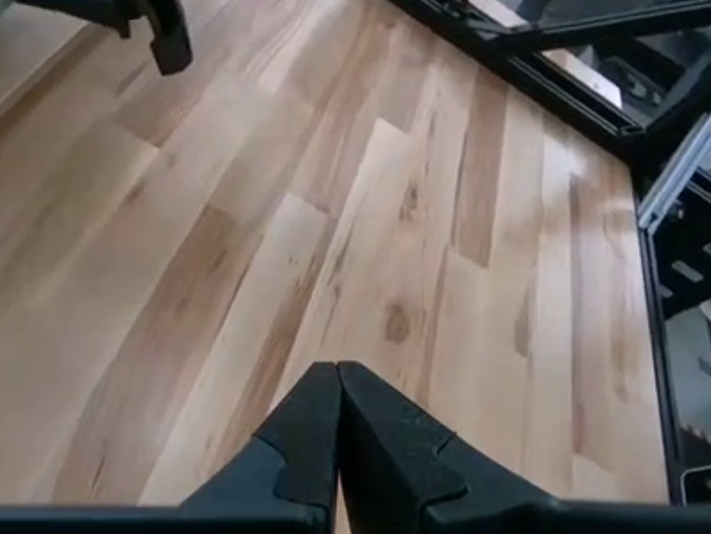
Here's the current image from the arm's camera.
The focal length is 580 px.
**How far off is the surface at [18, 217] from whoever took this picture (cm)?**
29.8

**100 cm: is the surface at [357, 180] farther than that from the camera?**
no

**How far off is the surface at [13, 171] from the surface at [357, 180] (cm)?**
24.8

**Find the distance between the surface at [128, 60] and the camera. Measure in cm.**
40.3

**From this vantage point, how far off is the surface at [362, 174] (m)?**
0.472

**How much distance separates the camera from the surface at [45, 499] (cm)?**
23.7

